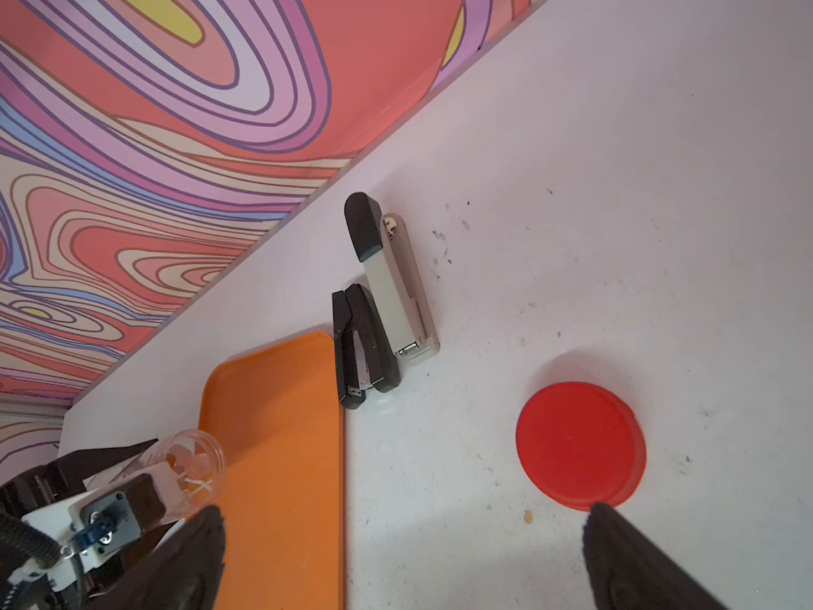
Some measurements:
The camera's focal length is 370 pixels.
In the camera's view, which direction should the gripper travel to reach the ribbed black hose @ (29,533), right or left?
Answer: left
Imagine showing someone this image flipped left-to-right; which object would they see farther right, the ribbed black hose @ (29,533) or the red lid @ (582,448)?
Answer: the ribbed black hose
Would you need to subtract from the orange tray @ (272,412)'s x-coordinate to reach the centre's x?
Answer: no
